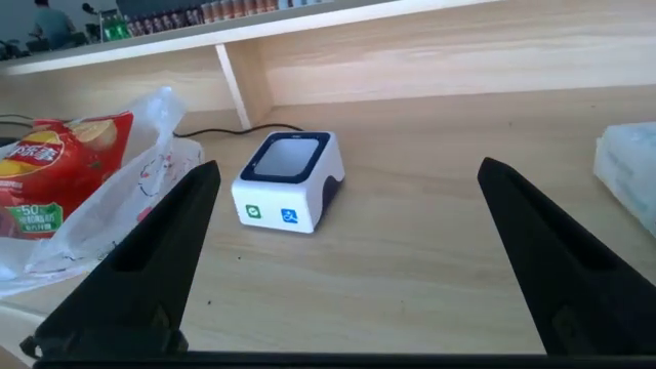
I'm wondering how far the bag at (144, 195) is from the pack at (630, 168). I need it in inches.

~19.9 in.

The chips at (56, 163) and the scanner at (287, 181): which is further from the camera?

The chips.

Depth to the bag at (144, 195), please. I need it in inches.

~16.0 in.

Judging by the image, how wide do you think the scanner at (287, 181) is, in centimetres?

~13.0 cm.

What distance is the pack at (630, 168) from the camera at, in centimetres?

~29.8 cm.

